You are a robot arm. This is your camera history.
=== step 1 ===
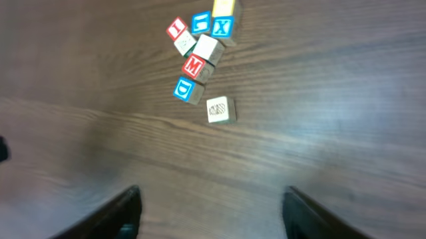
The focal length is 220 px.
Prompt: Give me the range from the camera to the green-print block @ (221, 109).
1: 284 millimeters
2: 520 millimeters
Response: 1

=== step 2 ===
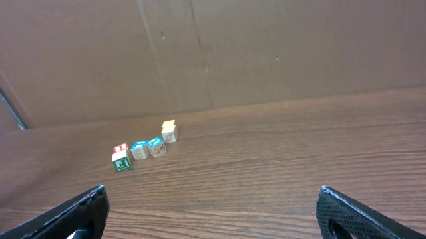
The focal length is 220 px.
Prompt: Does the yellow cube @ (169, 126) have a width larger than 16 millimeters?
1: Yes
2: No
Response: 1

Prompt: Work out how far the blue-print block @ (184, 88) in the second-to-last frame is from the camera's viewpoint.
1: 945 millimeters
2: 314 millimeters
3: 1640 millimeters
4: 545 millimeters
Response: 2

